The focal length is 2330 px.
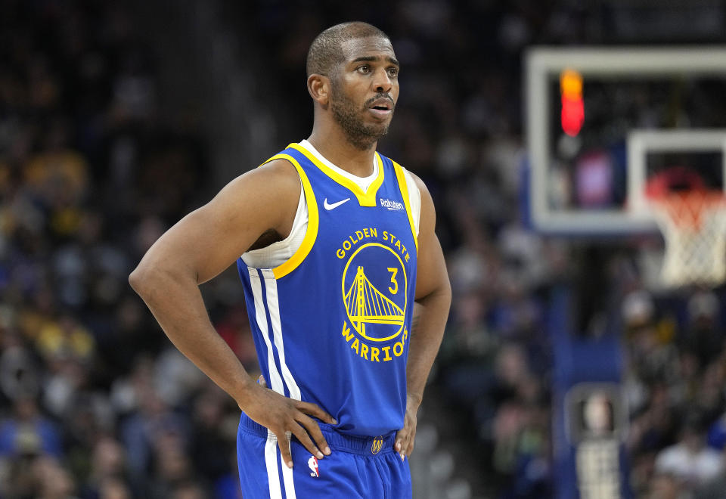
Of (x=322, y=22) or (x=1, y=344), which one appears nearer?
(x=1, y=344)

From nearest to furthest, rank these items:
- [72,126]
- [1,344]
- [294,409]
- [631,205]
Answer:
1. [294,409]
2. [631,205]
3. [1,344]
4. [72,126]

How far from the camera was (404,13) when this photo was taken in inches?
1363

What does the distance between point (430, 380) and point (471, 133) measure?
22.3 feet

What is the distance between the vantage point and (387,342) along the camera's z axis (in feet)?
26.2

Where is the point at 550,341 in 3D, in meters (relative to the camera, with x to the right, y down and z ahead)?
(2.00, 0.98, 24.91)

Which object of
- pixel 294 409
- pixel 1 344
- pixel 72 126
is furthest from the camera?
pixel 72 126

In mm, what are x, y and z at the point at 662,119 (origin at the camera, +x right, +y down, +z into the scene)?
(2470, -1068, 19234)

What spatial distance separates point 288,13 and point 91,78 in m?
5.27

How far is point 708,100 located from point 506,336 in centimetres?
633

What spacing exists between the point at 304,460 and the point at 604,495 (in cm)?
1331

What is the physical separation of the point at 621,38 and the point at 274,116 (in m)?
14.5

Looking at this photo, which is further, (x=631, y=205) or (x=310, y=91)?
(x=631, y=205)

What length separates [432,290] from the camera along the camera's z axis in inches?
358

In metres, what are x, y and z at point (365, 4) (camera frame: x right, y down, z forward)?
(0.04, -3.69, 35.19)

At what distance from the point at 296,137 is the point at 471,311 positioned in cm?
812

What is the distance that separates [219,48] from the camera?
33406 mm

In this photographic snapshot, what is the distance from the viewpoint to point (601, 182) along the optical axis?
751 inches

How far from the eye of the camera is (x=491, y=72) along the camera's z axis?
33.7m

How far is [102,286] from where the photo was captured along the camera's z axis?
987 inches

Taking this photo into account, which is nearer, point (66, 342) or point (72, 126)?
point (66, 342)

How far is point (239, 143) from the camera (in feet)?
105

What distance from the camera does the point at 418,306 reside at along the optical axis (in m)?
9.19
